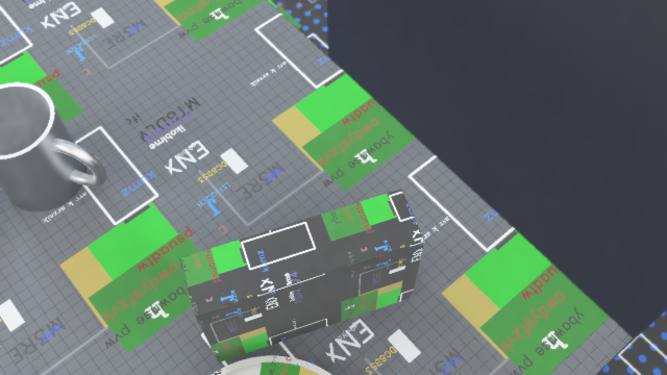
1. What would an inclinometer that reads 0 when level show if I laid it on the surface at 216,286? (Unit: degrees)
0 deg
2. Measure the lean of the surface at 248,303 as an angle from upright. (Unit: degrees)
1 deg
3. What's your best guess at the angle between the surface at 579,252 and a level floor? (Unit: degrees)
90 deg
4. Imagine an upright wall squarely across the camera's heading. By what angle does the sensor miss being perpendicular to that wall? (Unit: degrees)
30 deg
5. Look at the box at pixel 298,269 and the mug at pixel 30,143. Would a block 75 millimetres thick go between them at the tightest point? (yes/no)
yes
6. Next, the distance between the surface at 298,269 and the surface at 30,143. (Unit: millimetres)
305 millimetres
